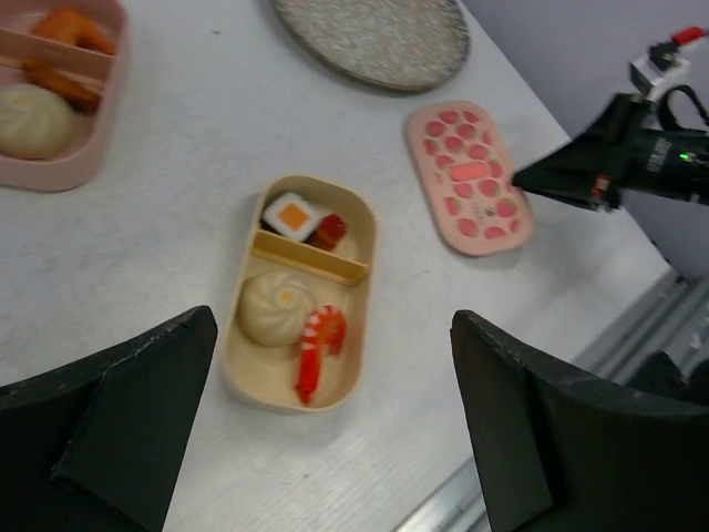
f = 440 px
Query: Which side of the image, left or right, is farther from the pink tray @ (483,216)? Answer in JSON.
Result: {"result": "left"}
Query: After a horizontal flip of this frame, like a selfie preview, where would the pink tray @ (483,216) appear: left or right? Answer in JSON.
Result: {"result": "left"}
